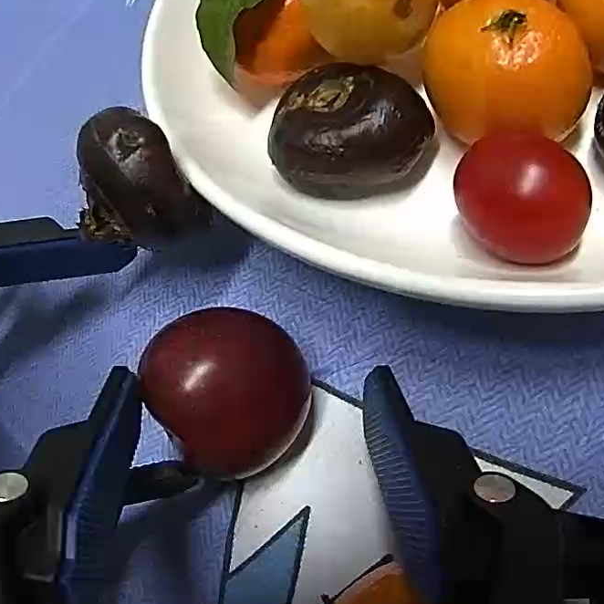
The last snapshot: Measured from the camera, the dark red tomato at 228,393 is 11.7 centimetres away.
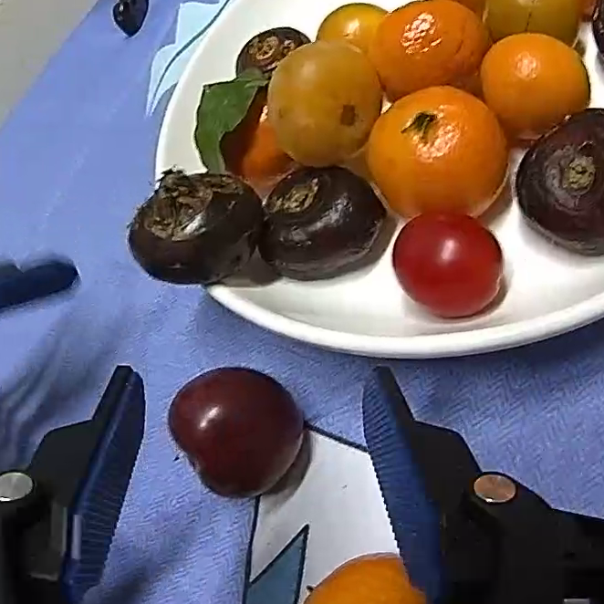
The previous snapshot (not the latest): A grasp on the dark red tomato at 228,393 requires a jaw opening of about 3.5 centimetres.
